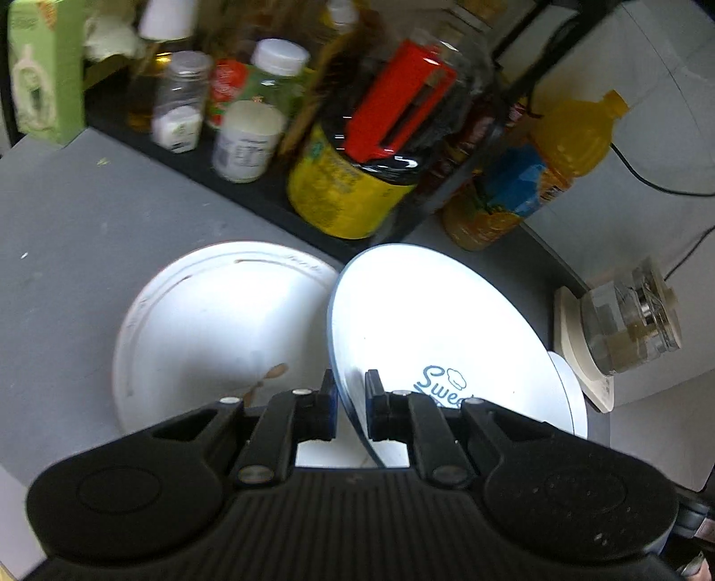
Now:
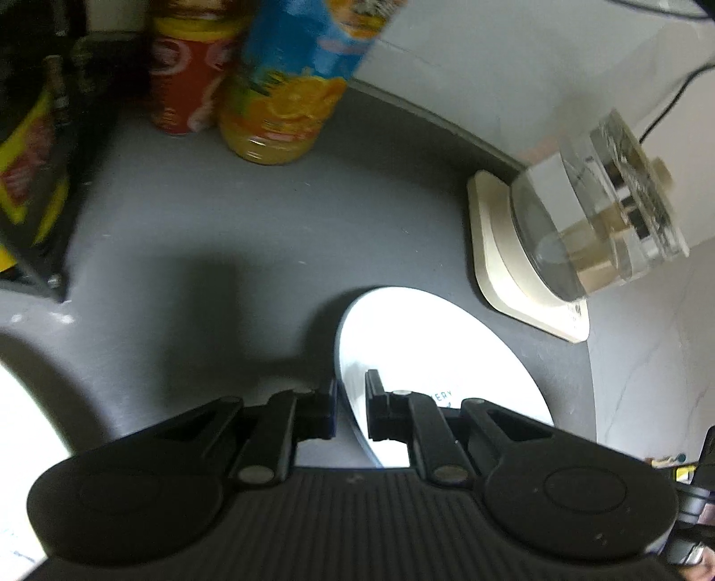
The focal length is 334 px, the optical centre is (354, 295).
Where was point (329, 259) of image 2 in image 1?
hidden
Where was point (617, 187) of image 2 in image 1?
[642, 303]
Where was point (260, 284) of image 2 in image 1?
hidden
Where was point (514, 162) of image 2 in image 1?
[584, 285]
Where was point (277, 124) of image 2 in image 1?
[486, 230]
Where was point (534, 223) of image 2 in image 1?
[592, 321]
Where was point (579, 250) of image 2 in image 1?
[615, 340]
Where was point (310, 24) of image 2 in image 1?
[527, 191]
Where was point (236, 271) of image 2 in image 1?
hidden
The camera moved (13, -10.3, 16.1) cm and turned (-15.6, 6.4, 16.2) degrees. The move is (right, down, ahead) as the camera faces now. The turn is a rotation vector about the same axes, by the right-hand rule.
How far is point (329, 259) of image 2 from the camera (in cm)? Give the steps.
Match in image 1: hidden, so can't triangulate
Estimated depth ≈ 24.1 cm
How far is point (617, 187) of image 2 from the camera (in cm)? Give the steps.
Match in image 1: (642, 303)
Lens distortion: too large to triangulate
Estimated depth ≈ 18.9 cm
